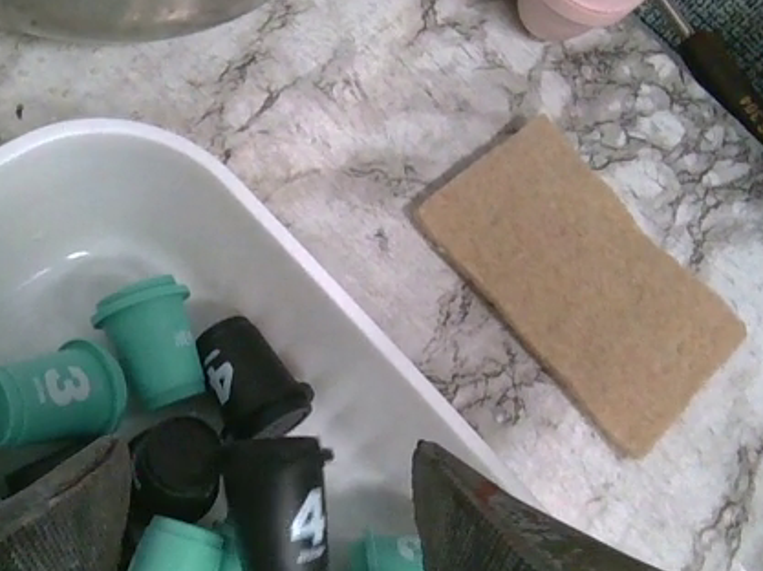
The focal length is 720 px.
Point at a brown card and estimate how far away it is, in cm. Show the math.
Location: (621, 324)
Edge pixels: (472, 167), (691, 395)
Span in pixels = sqrt((691 - 472)^2 + (395 - 167)^2) = 316 px
Physical span ≈ 14.6 cm
Distance = focal length * physical span / span in pixels = 720 * 14.6 / 316 = 33.3 cm
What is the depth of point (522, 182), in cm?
34.0
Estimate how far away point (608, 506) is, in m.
0.307
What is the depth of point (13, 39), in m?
0.304
